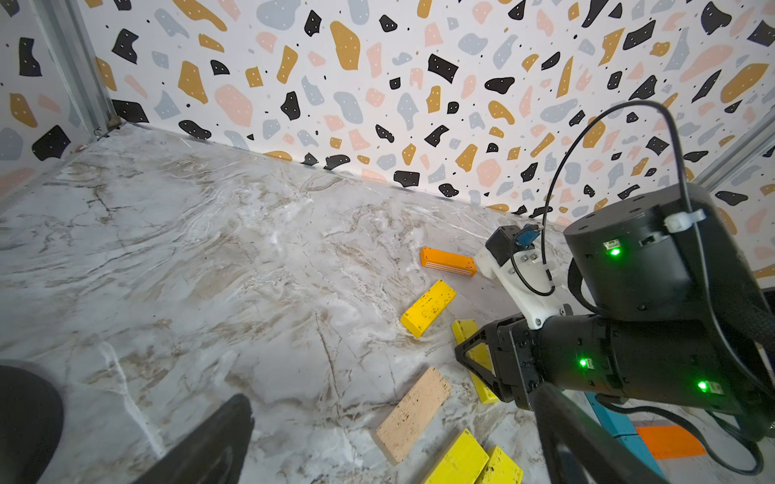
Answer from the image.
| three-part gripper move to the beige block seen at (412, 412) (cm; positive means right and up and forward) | [2.7, -14.8, 9.8] |
